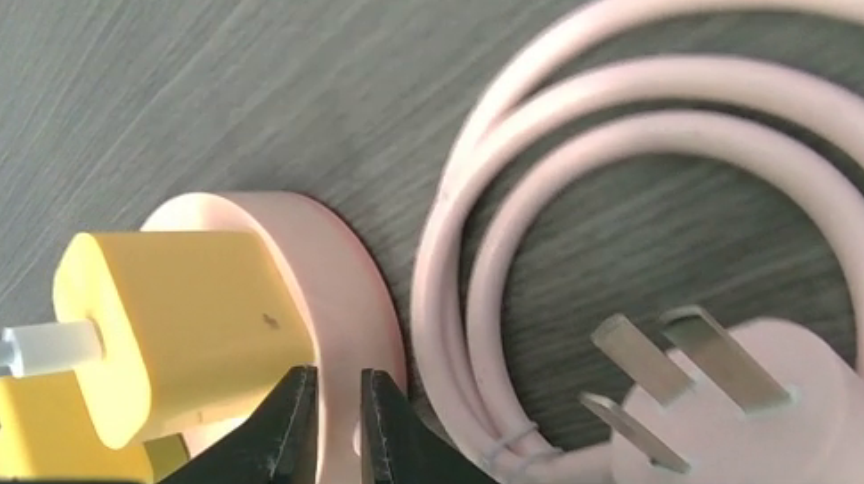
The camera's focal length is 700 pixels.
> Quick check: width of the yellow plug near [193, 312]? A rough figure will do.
roughly 4 cm
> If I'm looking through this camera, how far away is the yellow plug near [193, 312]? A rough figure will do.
roughly 14 cm
